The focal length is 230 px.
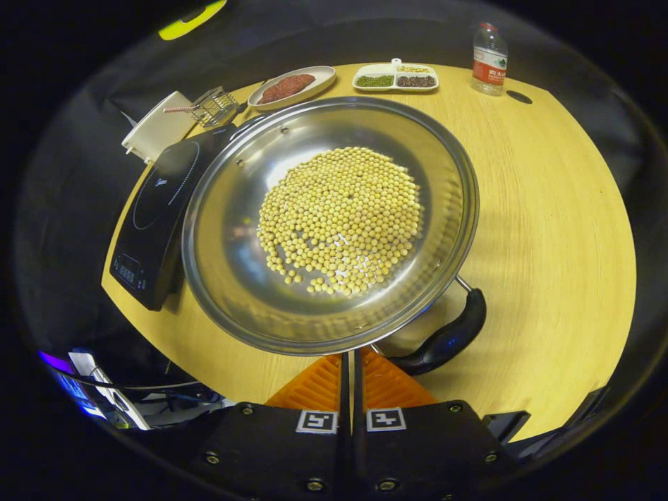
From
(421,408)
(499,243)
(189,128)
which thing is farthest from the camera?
(189,128)

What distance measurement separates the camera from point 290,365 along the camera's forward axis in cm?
19.4

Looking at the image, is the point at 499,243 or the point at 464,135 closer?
the point at 499,243

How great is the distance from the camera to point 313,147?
228 mm

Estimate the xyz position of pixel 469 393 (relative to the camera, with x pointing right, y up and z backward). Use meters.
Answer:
(0.119, -0.146, -0.137)

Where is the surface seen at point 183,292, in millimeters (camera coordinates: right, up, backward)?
(-222, -67, -273)

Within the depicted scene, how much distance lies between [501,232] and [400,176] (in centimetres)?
12.0

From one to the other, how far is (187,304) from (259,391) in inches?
6.56

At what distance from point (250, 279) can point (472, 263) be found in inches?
8.07

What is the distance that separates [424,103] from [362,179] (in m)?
0.236

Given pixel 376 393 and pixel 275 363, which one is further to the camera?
pixel 275 363

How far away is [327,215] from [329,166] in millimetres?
65

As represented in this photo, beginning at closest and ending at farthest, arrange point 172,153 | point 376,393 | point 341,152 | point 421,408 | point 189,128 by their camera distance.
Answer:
point 421,408 < point 376,393 < point 341,152 < point 172,153 < point 189,128

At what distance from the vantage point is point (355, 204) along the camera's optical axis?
204 millimetres

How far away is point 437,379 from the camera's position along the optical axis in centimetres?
15.4

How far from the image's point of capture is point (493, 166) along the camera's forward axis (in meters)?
0.204

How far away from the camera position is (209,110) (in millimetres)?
370

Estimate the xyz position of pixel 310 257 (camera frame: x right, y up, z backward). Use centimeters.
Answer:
(-2.1, -0.7, -20.1)

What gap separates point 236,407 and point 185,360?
0.900ft

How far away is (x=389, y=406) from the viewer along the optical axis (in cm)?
7.1

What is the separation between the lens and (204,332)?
24.0 centimetres

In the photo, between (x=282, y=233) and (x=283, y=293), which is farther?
(x=282, y=233)

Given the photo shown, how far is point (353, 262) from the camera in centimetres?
18.7
